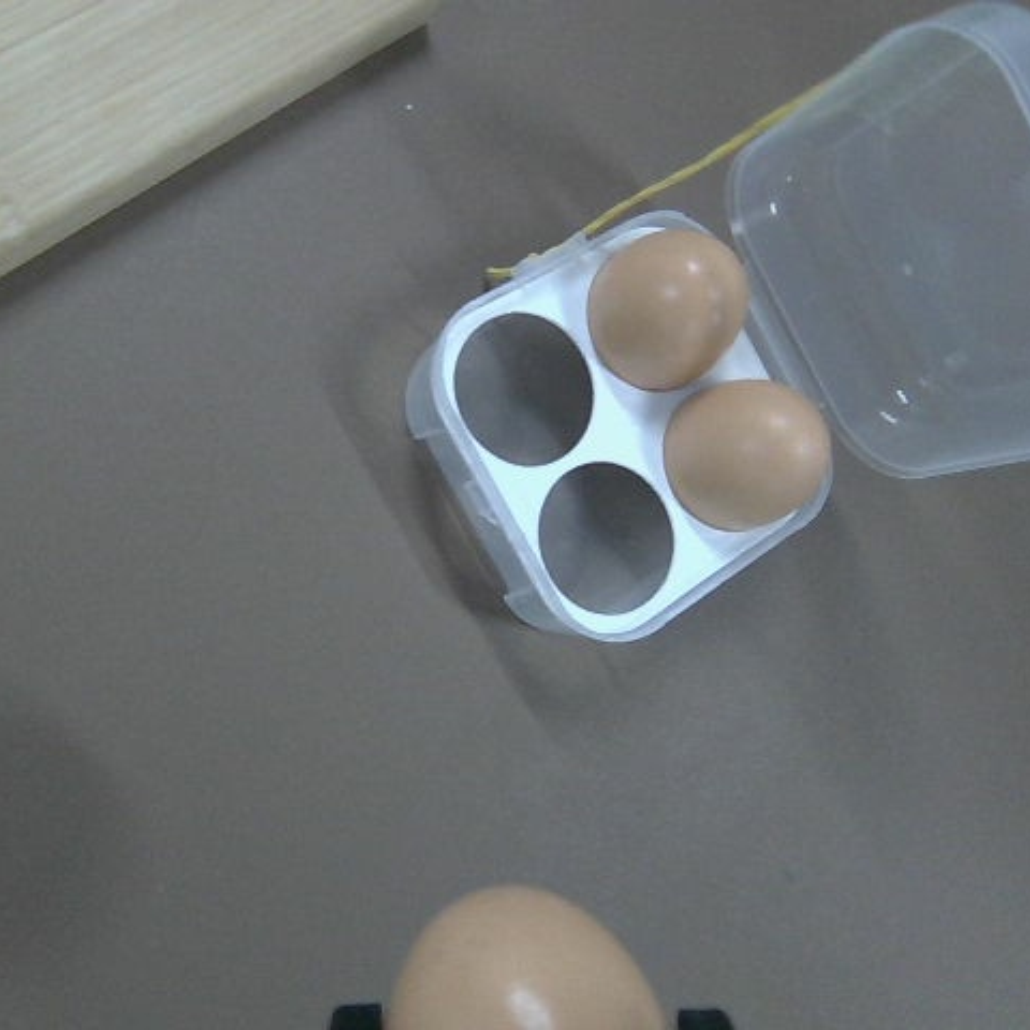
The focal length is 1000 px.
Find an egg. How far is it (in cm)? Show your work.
Pixel: (747, 440)
Edges: (664, 454), (829, 454)
Apparent size = 829 − 664 = 165 px
True size ≈ 4.4 cm
Distance = focal length × true size ÷ apparent size = 1000 × 4.4 ÷ 165 = 26.7 cm
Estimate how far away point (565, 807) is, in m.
0.295
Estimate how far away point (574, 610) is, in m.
0.267
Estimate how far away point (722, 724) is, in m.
0.316
